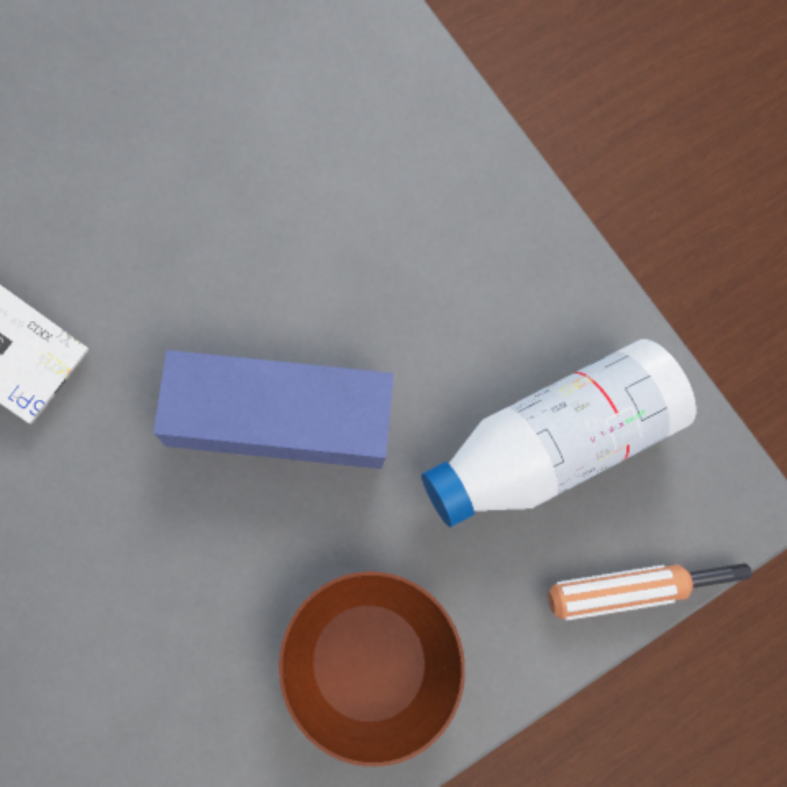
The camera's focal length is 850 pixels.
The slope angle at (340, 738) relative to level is 62 degrees.
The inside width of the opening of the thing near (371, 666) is 8.4 centimetres.
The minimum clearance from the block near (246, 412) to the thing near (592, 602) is 10.4 centimetres.
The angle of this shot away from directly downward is 15 degrees.
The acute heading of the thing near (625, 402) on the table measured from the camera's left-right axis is 28 degrees.
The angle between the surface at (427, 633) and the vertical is 36 degrees.
